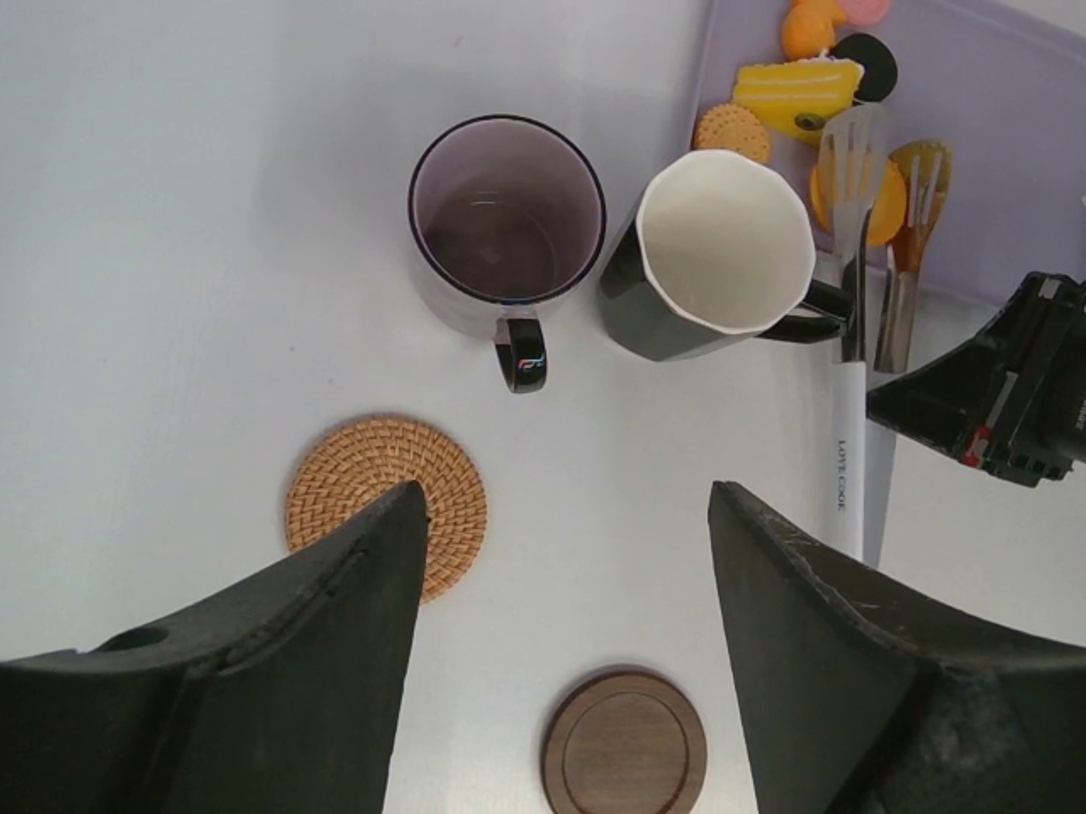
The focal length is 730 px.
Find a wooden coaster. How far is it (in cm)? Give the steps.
Location: (623, 753)
Edge pixels: (545, 742), (705, 742)
Size in the image = 705 − 545 = 160 px
Actual size ≈ 8.7 cm
Distance from the camera = focal length × actual size ÷ size in the image = 730 × 8.7 ÷ 160 = 39.7 cm
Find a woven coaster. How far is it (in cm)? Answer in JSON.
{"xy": [379, 453], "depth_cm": 37.7}
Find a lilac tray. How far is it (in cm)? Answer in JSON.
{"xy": [1008, 92], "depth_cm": 50.1}
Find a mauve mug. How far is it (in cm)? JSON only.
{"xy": [504, 195], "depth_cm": 39.2}
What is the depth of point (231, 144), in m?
0.39
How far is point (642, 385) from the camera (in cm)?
41.8
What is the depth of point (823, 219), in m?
0.44
